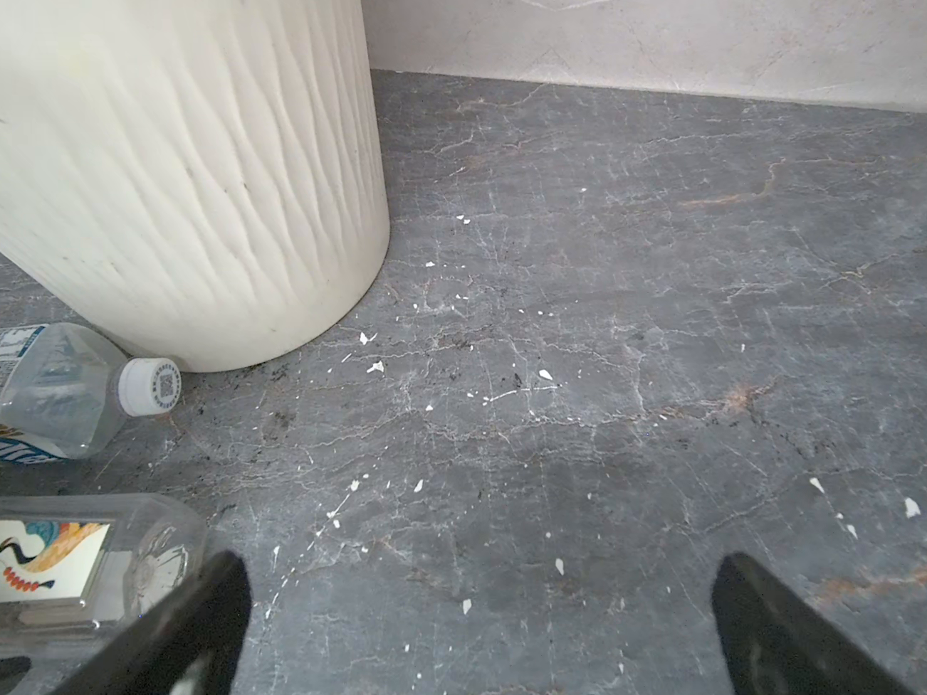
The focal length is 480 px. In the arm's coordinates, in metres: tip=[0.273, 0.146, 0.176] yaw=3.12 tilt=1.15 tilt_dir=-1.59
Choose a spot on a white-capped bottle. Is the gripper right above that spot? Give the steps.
White-capped bottle: at (55, 386)
Where the gripper would land: (485, 654)
Error right in the picture: about -0.220 m
Error up in the picture: about 0.106 m
Picture right, in the arm's axes = (cos(yaw), sin(yaw)) = (cos(3.12), sin(3.12)) = (-1.000, 0.022)
Picture up, in the arm's axes = (-sin(yaw), cos(yaw)) = (-0.022, -1.000)
Move = error right * picture right + error up * picture up = -0.220 * (-1.000, 0.022) + 0.106 * (-0.022, -1.000) = (0.218, -0.111) m
Goal = tip + move = (0.273, 0.146) + (0.218, -0.111) = (0.491, 0.035) m
Length of the move = sqrt(0.218^2 + (-0.111)^2) = 0.245 m
Lined up (within 0.02 m)? 0.245 >= 0.02, so no
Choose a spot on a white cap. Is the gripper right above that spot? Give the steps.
White cap: at (150, 378)
Where the gripper would land: (485, 654)
Error right in the picture: about -0.182 m
Error up in the picture: about 0.117 m
Picture right, in the arm's axes = (cos(yaw), sin(yaw)) = (cos(3.12), sin(3.12)) = (-1.000, 0.022)
Picture up, in the arm's axes = (-sin(yaw), cos(yaw)) = (-0.022, -1.000)
Move = error right * picture right + error up * picture up = -0.182 * (-1.000, 0.022) + 0.117 * (-0.022, -1.000) = (0.179, -0.121) m
Goal = tip + move = (0.273, 0.146) + (0.179, -0.121) = (0.452, 0.025) m
Length of the move = sqrt(0.179^2 + (-0.121)^2) = 0.216 m
Lined up (within 0.02 m)? 0.216 >= 0.02, so no
